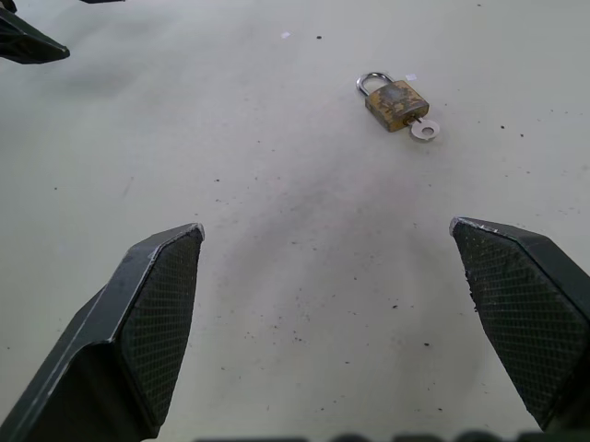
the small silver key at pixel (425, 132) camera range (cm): 17.2
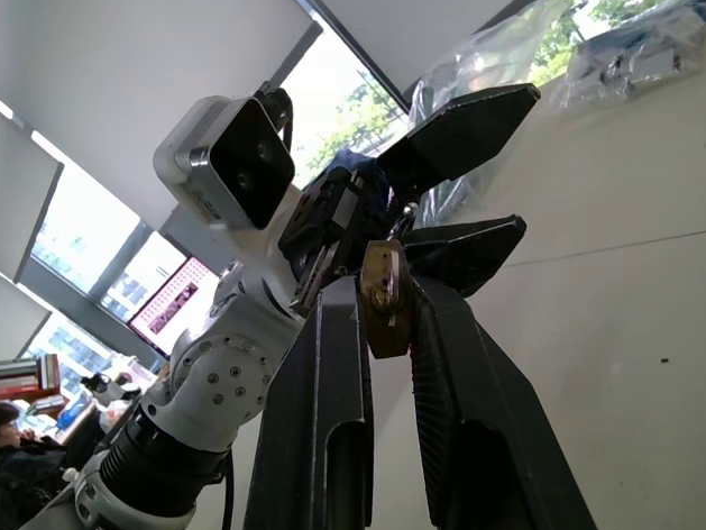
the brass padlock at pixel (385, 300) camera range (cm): 9.2
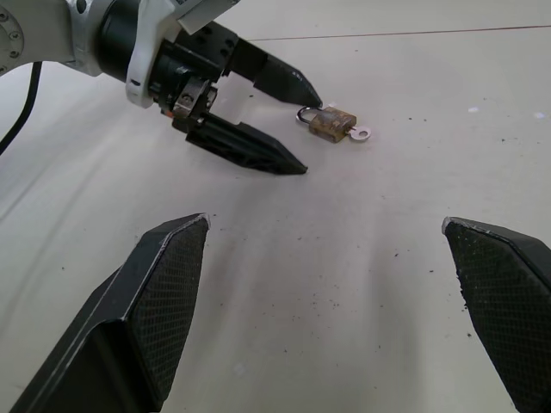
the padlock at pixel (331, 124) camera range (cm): 22.0
